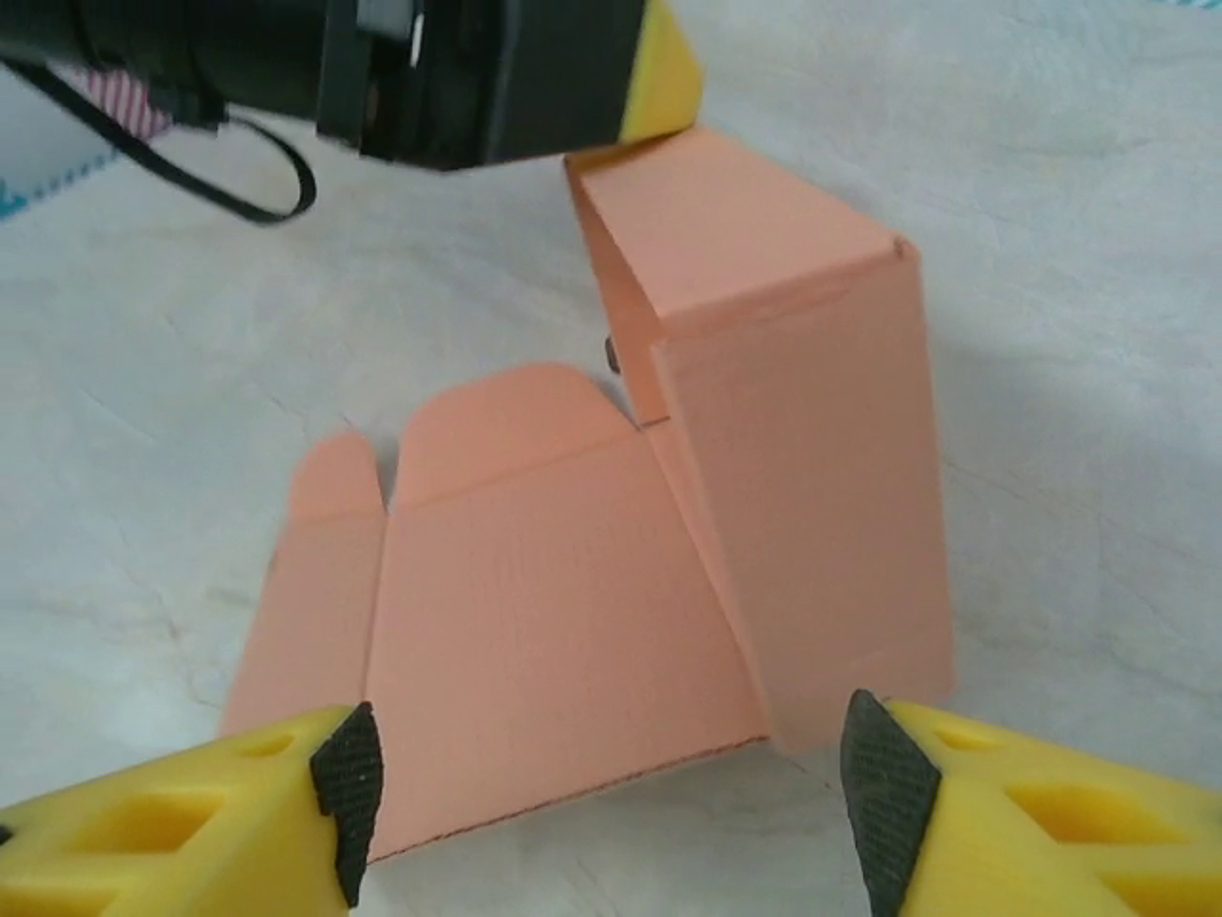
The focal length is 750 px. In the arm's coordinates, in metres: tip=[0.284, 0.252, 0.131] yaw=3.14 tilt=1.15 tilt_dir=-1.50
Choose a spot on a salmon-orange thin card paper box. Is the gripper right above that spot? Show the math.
Salmon-orange thin card paper box: at (592, 600)
Going straight down, the gripper lands at: (693, 906)
Error right in the image ≈ -0.023 m
Error up in the image ≈ 0.081 m
Image right, in the arm's axes = (cos(yaw), sin(yaw)) = (cos(3.14), sin(3.14)) = (-1.000, 0.002)
Image up, in the arm's axes = (-sin(yaw), cos(yaw)) = (-0.002, -1.000)
Move = error right * image right + error up * image up = -0.023 * (-1.000, 0.002) + 0.081 * (-0.002, -1.000) = (0.023, -0.081) m
Goal = tip + move = (0.284, 0.252) + (0.023, -0.081) = (0.307, 0.171) m
Distance to move = sqrt(0.023^2 + (-0.081)^2) = 0.084 m
Lined up (within 0.02 m)? 0.084 >= 0.02, so no
